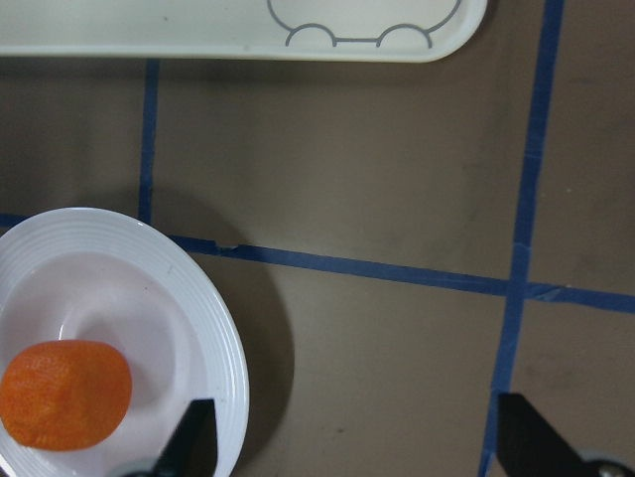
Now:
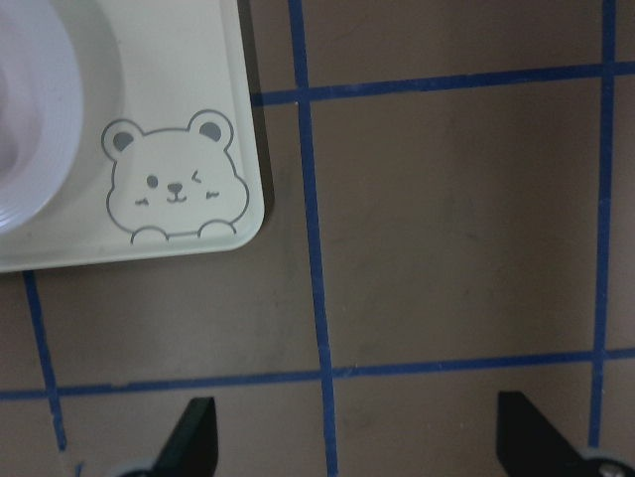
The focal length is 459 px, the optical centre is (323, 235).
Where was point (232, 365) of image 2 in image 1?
[380, 246]
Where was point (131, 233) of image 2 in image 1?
[289, 30]
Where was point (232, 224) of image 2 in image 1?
[428, 33]
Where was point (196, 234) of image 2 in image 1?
[375, 42]
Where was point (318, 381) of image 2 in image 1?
[502, 297]
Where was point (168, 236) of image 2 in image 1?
[336, 40]
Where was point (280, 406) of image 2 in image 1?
[434, 324]
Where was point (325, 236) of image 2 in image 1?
[566, 69]
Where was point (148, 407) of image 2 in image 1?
[253, 283]
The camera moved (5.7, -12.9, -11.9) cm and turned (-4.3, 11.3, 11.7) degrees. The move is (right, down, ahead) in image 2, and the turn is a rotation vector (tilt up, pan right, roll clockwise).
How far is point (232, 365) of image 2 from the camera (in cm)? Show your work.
Same point in image 1: (380, 246)
Lens distortion: small
With the camera's turn undone = (380, 246) rotated by (4.3, -11.3, -11.7) degrees = (287, 209)
Shift in y = 209 - 365 = -156 px
Pixels from centre = 209 - 235 = -26 px
Depth = (focal length * move down - pixels from centre * move ahead) / shift = (459 * (-12.9) - (-26) * (-11.9)) / (-156) = (-5921.1 - 309.4) / (-156) = -6230.5 / (-156) = 39.9 cm
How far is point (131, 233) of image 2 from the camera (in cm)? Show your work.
Same point in image 1: (289, 30)
Lens distortion: small
With the camera's turn undone = (289, 30) rotated by (4.3, -11.3, -11.7) degrees = (144, -1)
Shift in y = -1 - 233 = -234 px
Pixels from centre = -1 - 235 = -236 px
Depth = (focal length * move down - pixels from centre * move ahead) / shift = (459 * (-12.9) - (-236) * (-11.9)) / (-234) = (-5921.1 - 2808.4) / (-234) = -8729.5 / (-234) = 37.3 cm
